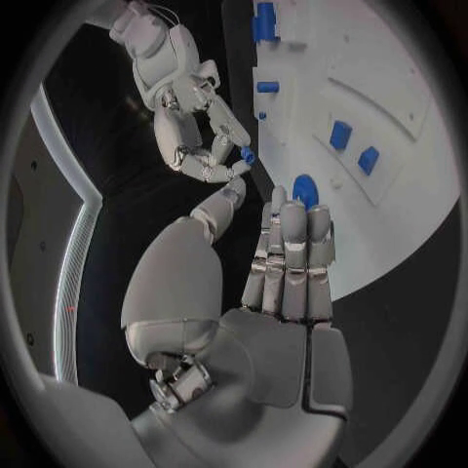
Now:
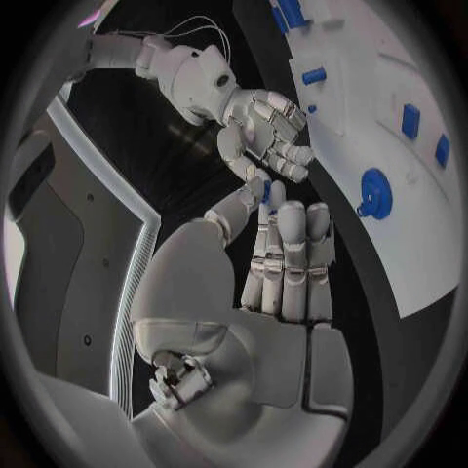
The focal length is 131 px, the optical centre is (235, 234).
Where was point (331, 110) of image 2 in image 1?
[277, 120]
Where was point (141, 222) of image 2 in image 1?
[81, 201]
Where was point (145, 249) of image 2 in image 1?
[84, 231]
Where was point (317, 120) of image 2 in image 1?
[265, 126]
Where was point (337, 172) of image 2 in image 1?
[276, 174]
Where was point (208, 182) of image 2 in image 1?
[156, 167]
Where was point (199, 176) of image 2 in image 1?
[148, 159]
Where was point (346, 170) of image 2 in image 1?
[283, 173]
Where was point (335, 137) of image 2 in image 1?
[278, 144]
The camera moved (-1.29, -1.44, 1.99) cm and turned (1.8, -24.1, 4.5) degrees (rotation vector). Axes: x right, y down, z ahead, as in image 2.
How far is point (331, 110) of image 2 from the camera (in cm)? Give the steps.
Match in image 1: (277, 120)
Lens distortion: too large to triangulate
Depth by eye ≈ 14.8 cm
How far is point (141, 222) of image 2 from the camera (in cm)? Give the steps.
Match in image 1: (81, 201)
Lens distortion: too large to triangulate
Depth by eye ≈ 138.4 cm
